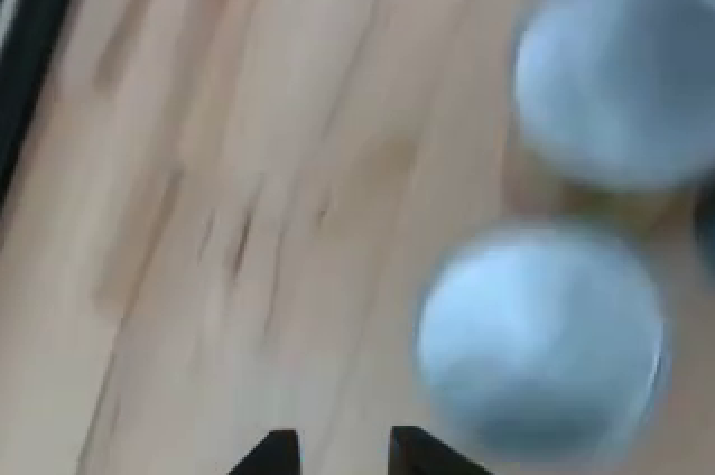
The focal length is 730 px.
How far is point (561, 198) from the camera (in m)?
0.238
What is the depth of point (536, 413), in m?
0.196
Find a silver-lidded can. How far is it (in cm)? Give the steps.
Position in the image: (541, 341)
Opposite edges: (415, 338), (668, 346)
Span in pixels = sqrt((668 - 415)^2 + (346 - 338)^2) = 253 px
Actual span ≈ 6.6 cm
Depth = focal length * actual span / span in pixels = 730 * 6.6 / 253 = 19.0 cm
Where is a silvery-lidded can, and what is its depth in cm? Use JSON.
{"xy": [644, 48], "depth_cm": 19.9}
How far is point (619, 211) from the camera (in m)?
0.231
